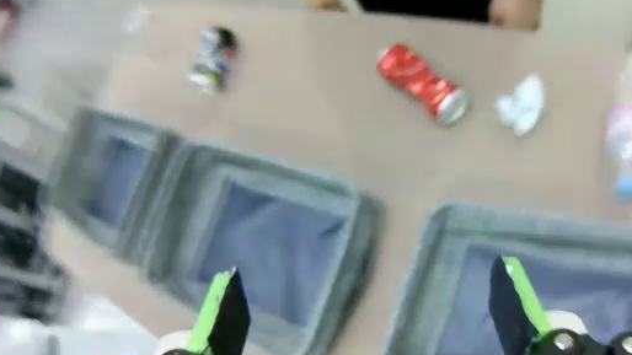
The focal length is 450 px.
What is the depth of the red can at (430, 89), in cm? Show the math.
Actual span ≈ 13.4 cm
Opposite edges: (384, 52), (462, 115)
Span in pixels = √((462 - 384)² + (115 - 52)²) = 100 px
Depth = focal length · actual span / span in pixels = 450 · 13.4 / 100 = 60.3 cm
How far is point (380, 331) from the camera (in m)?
0.501
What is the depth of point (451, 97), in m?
0.528
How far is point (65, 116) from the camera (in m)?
2.497
